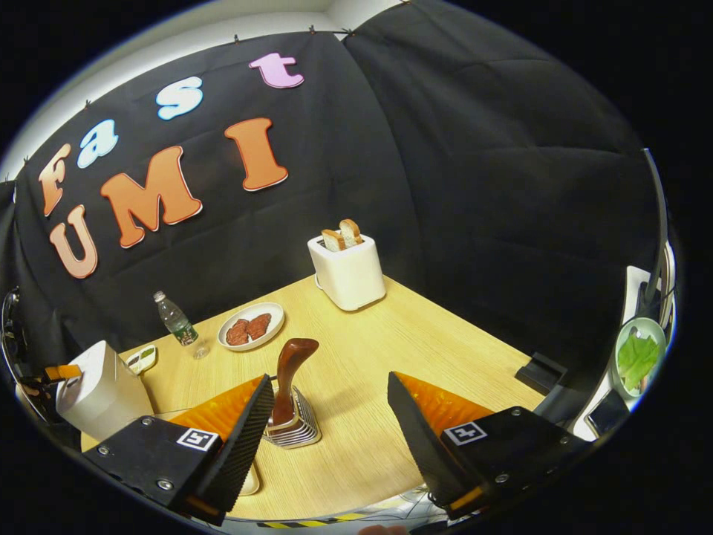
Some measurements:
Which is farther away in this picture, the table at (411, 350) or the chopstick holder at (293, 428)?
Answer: The table sits farther back.
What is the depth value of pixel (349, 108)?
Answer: Looks like 746 mm.
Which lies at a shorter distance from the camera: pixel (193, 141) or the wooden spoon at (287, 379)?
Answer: the wooden spoon at (287, 379)
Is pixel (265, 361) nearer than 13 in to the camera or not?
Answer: No
